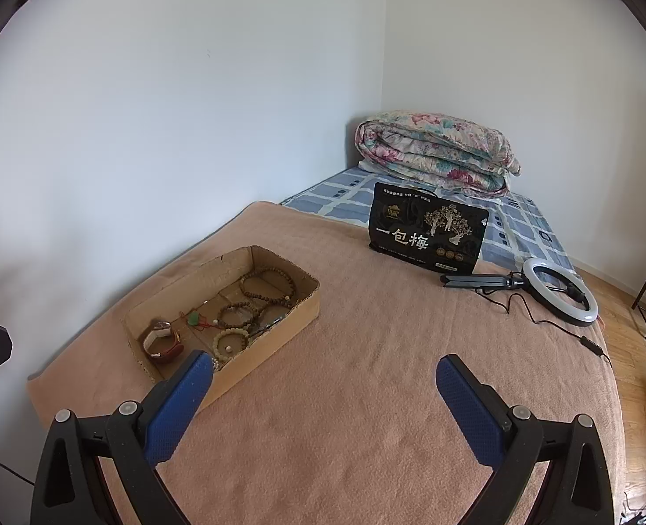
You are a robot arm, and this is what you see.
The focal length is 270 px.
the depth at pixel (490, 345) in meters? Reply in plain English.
The camera is separated from pixel (490, 345) by 0.363 meters.
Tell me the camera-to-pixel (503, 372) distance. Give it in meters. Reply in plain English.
Pixel (503, 372) has a depth from the camera of 0.315 meters.
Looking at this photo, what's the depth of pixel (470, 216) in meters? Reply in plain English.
Pixel (470, 216) appears at a camera distance of 0.449 meters.
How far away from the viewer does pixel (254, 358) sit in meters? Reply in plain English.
Pixel (254, 358) lies at roughly 0.309 meters from the camera.
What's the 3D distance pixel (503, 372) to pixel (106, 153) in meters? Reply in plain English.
The real-world distance between pixel (503, 372) and pixel (106, 153) is approximately 0.728 meters.
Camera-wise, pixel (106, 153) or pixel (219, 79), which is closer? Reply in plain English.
Comparing pixel (106, 153) and pixel (219, 79), the smaller distance from the camera belongs to pixel (106, 153).
